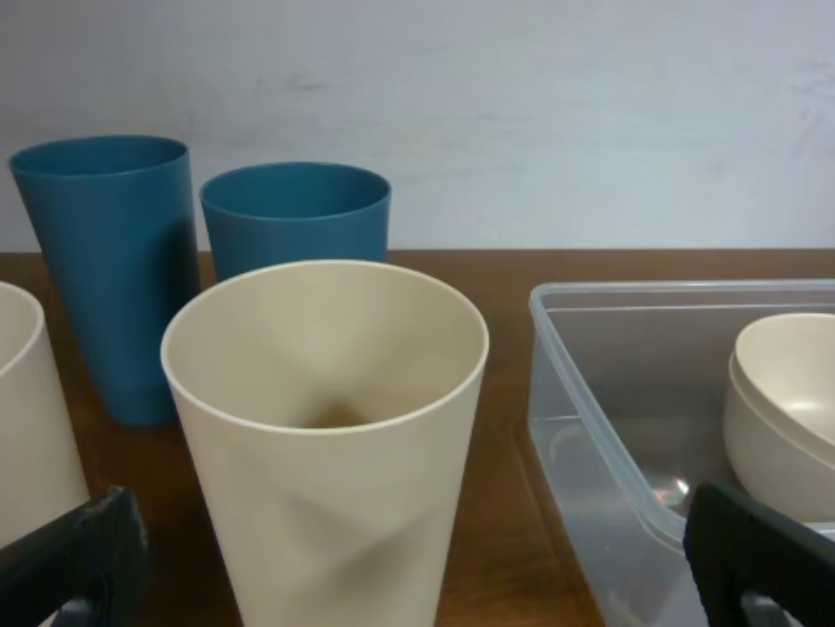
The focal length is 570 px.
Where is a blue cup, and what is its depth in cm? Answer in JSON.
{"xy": [105, 188], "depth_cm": 27.9}
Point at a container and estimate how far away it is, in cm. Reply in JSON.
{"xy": [635, 338], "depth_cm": 35.8}
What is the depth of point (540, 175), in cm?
62.7
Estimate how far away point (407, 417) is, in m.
0.138
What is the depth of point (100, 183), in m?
0.278
